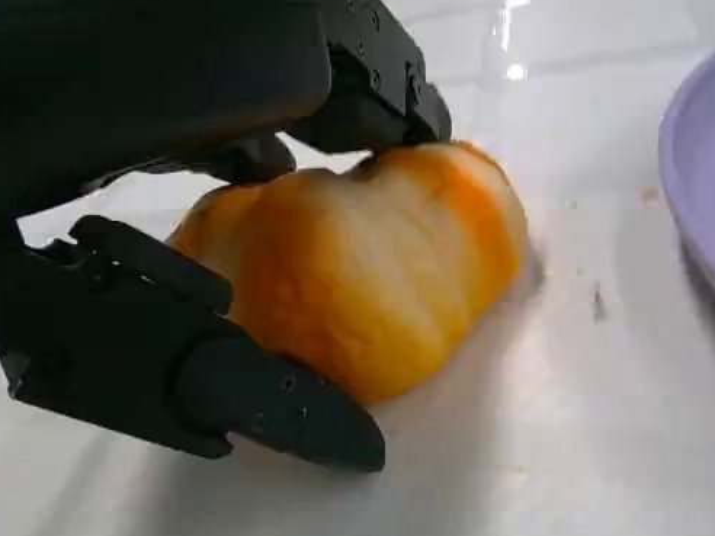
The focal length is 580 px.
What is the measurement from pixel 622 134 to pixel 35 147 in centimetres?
18.9

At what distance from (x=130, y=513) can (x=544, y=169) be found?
16.1 centimetres

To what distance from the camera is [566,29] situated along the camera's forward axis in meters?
0.271

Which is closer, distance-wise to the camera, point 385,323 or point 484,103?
point 385,323

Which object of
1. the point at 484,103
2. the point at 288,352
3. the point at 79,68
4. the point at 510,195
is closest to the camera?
the point at 79,68

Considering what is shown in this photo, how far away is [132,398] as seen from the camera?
8.3 centimetres

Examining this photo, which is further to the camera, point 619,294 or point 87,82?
point 619,294

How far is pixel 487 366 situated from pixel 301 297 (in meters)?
0.054

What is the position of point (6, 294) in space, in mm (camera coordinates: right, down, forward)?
(-45, 3, 72)

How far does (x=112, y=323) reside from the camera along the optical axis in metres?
0.081

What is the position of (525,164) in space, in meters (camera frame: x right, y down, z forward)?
(0.058, -0.036, 0.199)

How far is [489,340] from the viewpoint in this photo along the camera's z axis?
0.147 metres

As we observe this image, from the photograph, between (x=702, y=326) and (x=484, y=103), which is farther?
(x=484, y=103)

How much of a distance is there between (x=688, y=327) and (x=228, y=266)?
0.106 meters

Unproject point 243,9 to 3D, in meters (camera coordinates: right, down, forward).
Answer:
(-0.015, -0.034, 0.073)

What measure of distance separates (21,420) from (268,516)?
9.5cm

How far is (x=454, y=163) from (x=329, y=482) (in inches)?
3.14

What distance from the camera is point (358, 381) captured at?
0.391 feet

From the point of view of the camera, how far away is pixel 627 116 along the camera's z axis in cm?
20.4

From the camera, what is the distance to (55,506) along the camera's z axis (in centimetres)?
14.5

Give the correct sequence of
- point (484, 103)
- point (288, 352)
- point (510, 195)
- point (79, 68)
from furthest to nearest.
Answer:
point (484, 103), point (510, 195), point (288, 352), point (79, 68)

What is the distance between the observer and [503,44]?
0.278 meters

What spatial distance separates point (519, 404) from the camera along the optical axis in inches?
5.17
